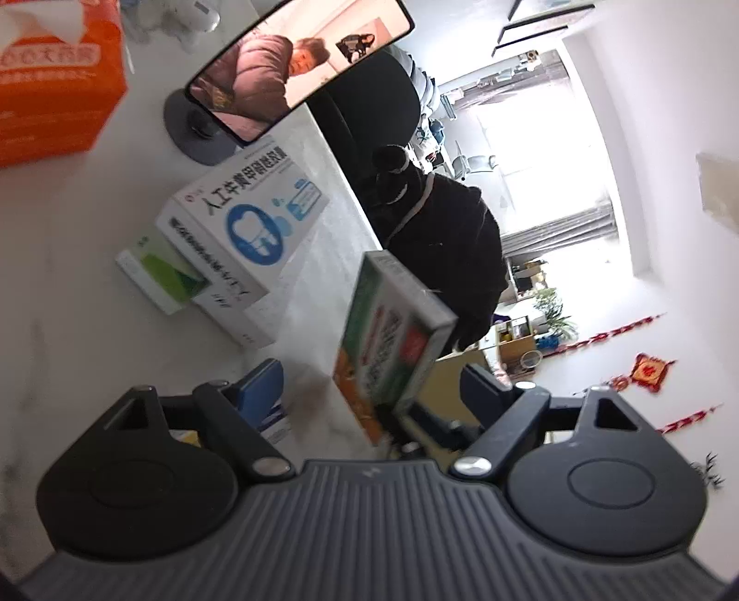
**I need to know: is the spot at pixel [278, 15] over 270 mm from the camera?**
no

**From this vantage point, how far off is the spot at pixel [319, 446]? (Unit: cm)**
27.1

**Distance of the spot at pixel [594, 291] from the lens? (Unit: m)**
3.508

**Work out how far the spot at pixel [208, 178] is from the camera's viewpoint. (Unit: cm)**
17.8

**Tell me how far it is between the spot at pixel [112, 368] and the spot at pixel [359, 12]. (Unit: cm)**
26.1

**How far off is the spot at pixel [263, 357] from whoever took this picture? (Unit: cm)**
25.0

